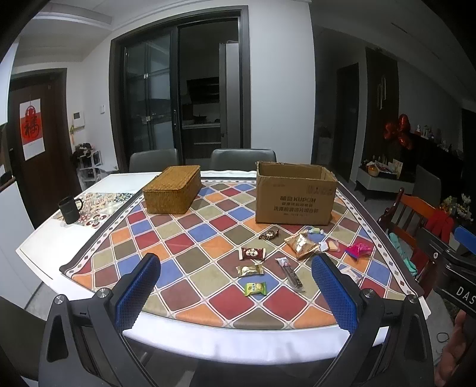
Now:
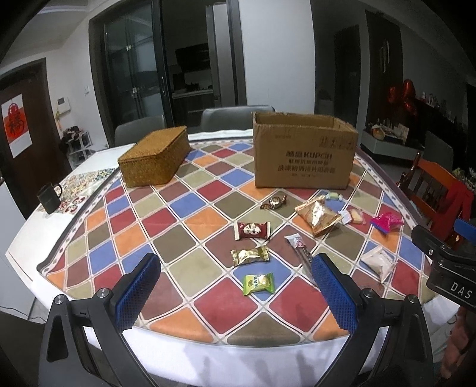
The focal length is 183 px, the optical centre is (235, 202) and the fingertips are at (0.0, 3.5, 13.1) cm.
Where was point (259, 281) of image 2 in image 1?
[256, 286]
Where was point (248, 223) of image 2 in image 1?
[249, 248]
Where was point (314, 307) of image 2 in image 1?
[295, 306]
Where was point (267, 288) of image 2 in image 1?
[261, 292]
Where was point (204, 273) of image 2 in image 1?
[216, 280]
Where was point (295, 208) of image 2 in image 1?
[284, 239]
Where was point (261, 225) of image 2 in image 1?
[258, 250]
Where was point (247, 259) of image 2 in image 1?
[248, 273]
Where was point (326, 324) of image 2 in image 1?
[304, 317]
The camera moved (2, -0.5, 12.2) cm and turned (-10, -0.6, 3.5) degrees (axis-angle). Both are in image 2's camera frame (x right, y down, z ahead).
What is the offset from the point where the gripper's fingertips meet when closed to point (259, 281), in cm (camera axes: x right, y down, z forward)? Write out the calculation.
Match in image 1: (256, 286)
Lens distortion: too large to triangulate
Estimated depth ≈ 23.0 cm
Right of the camera ≈ 3.2 cm
Down from the camera ≈ 10.6 cm
Offset = (right, down, depth) - fingertips = (3.2, 10.6, 23.0) - (0.0, 3.5, 13.1) = (3.2, 7.1, 9.9) cm
Would closing now pinch that exact spot? no
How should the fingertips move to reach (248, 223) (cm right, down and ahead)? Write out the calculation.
Match in image 1: (249, 248)
Lens distortion: small
With the camera's turn undone = (249, 248) rotated by (10, 0.6, -3.5) degrees = (252, 214)
Parallax in y = 214 - 223 = -9 px, too small to triangulate
Estimated depth ≈ 31.0 cm
Right of the camera = (x - centre x) * depth / focal length = (248 - 235) * 31.0 / 183 = 2.2 cm
Down from the camera = (y - centre y) * depth / focal length = (223 - 202) * 31.0 / 183 = 3.6 cm
Offset = (right, down, depth) - fingertips = (2.2, 3.6, 31.0) - (0.0, 3.5, 13.1) = (2.2, 0.1, 17.9) cm
Would closing now pinch that exact spot? no
